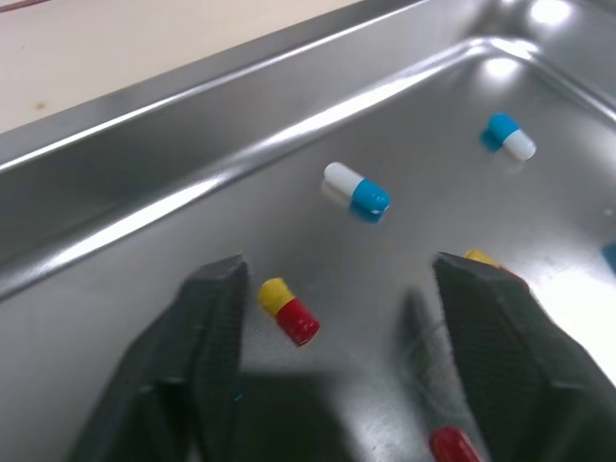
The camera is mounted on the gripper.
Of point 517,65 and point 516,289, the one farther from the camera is point 517,65.
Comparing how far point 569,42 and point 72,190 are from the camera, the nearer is point 72,190.
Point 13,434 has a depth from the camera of 8.2 cm.
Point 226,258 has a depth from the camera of 10.7 cm.
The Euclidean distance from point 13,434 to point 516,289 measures 11.2 cm.
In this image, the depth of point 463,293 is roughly 9.4 cm.
